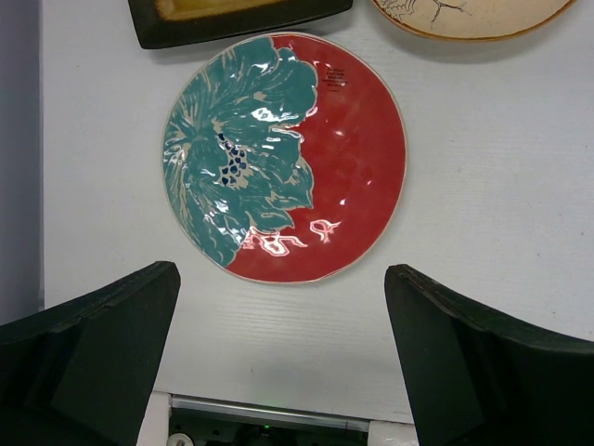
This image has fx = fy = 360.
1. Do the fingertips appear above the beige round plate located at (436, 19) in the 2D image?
Nope.
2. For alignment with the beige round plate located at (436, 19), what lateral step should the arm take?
Right by 4.8 inches.
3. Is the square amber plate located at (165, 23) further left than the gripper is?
Yep.
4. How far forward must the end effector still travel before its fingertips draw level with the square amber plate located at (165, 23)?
10.2 inches.
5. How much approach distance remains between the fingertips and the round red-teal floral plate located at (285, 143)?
7.2 inches.
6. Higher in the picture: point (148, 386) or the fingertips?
The fingertips.
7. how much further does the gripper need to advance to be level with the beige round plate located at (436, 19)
9.5 inches.
